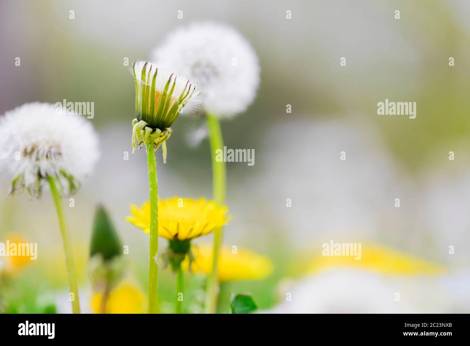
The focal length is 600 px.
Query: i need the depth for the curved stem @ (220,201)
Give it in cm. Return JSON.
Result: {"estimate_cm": 23.3}
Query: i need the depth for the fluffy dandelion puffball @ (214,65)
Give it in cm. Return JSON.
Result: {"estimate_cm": 25.8}
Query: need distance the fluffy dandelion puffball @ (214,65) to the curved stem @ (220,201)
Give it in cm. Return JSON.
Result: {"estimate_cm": 6.3}
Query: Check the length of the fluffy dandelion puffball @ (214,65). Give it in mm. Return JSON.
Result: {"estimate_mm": 46}
